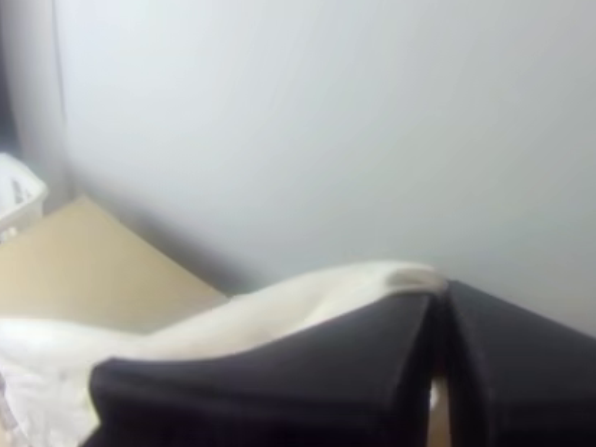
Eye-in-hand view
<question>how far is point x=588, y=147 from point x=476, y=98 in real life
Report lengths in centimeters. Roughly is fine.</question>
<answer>roughly 13 cm</answer>
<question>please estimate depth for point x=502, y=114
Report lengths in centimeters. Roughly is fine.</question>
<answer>I'd say 48 cm.</answer>
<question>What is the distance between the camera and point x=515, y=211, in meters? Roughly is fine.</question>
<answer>That's 0.52 m.</answer>
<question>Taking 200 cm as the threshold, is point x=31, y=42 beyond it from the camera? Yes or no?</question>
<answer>No.</answer>
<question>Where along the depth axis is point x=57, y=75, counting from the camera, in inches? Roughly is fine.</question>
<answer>Approximately 46 in.</answer>
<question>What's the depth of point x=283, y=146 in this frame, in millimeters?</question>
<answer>Looks like 707 mm.</answer>
